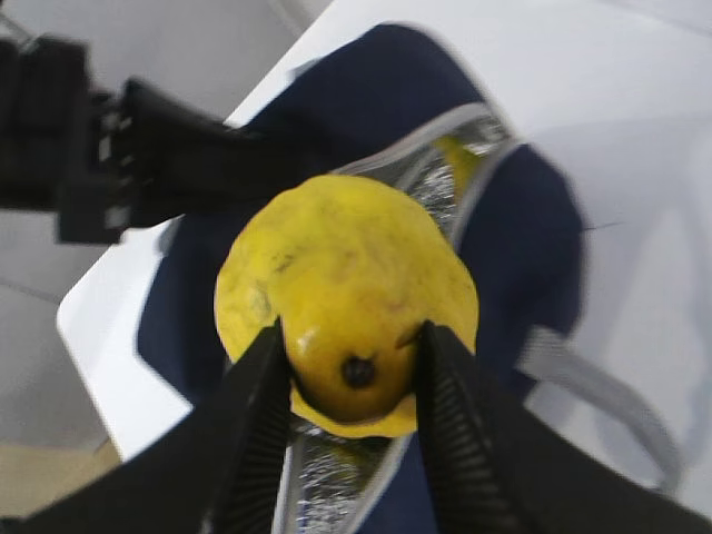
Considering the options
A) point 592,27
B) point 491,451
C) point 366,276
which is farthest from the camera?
point 592,27

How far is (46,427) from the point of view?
144.9 cm

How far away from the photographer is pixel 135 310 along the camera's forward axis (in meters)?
0.61

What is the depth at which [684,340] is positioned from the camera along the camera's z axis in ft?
1.19

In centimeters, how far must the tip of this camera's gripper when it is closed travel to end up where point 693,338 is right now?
32.8

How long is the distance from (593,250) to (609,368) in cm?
8.8

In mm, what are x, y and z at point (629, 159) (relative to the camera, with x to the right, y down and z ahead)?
(210, -68, 427)

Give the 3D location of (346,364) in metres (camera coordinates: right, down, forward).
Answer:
(-0.002, 0.024, 0.110)

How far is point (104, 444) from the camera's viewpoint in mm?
1652

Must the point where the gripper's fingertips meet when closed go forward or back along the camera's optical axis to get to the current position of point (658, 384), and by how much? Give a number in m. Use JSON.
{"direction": "forward", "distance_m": 0.239}

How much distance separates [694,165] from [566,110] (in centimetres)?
10.9

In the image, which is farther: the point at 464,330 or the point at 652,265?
the point at 652,265

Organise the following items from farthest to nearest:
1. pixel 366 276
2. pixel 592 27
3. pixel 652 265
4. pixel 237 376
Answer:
pixel 592 27
pixel 652 265
pixel 366 276
pixel 237 376

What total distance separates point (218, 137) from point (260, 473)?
177 mm

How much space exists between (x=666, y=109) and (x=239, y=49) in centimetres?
80.2

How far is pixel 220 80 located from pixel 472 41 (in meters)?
0.63

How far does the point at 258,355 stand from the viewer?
0.331 ft

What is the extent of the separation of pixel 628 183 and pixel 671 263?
2.79 inches

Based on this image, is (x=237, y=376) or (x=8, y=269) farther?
(x=8, y=269)

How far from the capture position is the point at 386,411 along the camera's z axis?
0.11 meters

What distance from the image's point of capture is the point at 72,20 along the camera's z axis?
0.82 metres

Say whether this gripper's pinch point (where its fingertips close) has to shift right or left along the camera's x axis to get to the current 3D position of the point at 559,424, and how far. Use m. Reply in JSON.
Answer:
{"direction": "right", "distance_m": 0.138}

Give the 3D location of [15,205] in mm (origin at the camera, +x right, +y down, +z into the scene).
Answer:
(-137, -17, 220)

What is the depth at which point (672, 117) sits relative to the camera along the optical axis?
0.42 meters

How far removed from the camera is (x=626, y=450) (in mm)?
353

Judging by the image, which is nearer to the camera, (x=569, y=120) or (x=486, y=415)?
(x=486, y=415)

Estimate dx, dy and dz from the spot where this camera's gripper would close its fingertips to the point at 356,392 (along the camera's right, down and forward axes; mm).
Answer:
(1, 4, -10)
